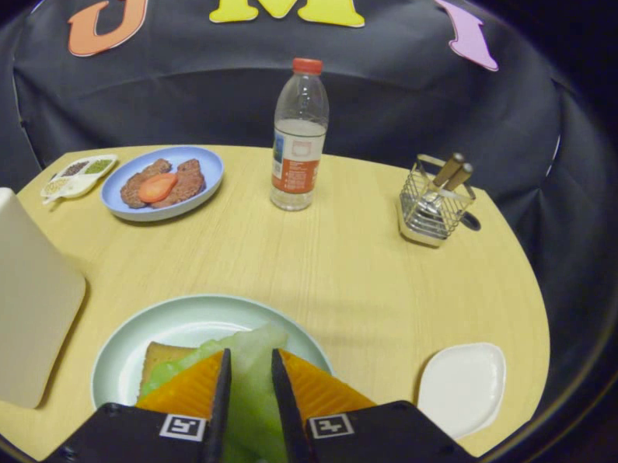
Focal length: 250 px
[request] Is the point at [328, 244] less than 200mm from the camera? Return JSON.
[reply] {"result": false}
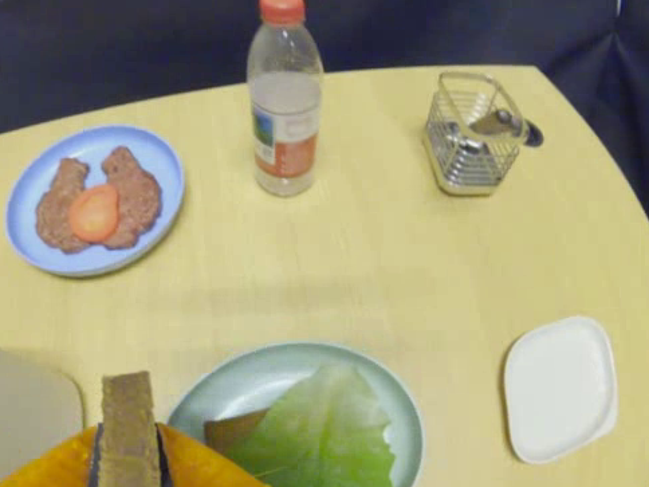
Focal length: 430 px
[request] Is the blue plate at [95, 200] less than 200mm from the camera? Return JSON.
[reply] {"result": false}
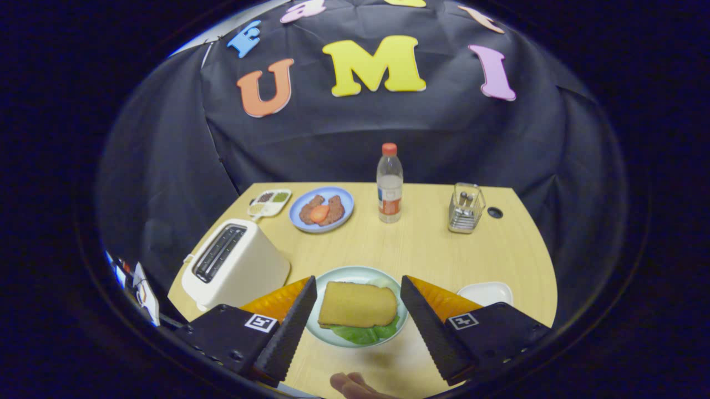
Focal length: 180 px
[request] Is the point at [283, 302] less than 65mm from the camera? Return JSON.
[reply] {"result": false}
